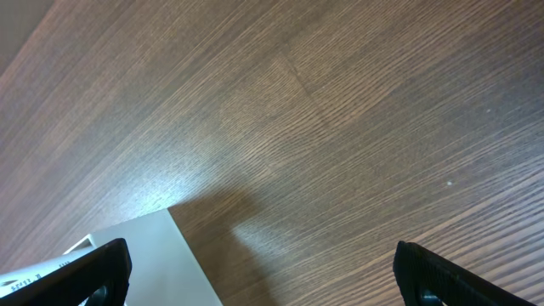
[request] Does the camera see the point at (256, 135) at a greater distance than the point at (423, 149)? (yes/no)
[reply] yes
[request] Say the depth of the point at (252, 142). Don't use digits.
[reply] thirty centimetres
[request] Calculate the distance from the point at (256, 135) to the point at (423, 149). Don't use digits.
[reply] sixteen centimetres
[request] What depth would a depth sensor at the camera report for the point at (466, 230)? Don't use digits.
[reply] twenty-four centimetres
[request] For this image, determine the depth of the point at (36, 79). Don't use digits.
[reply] forty-one centimetres
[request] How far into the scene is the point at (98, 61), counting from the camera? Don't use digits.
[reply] thirty-seven centimetres
